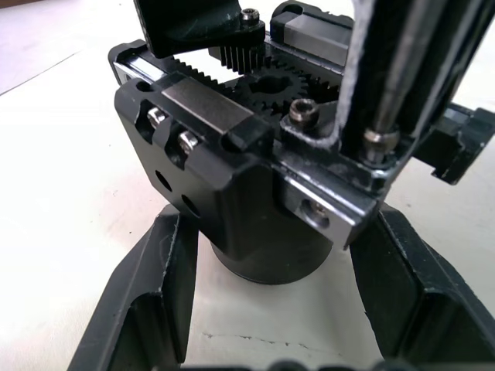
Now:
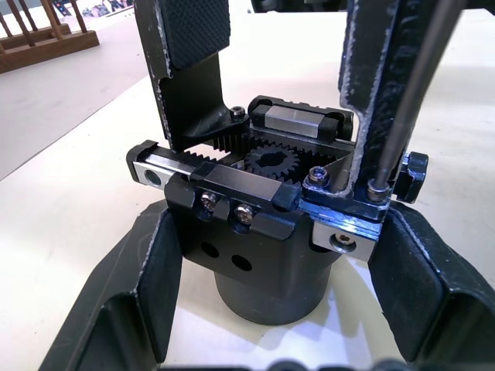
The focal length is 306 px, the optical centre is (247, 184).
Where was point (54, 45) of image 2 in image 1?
out of view
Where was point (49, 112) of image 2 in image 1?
[14, 59]
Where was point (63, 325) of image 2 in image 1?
on the gripper
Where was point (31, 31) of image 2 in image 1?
out of view
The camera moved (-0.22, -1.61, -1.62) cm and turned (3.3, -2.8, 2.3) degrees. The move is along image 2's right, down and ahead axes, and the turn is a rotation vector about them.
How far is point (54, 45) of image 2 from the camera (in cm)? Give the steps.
In image 1: out of view, so can't triangulate
Depth: about 43.0 cm
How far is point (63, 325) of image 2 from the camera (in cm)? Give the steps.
In image 1: it moves with the camera, so can't triangulate
Depth: about 5.5 cm
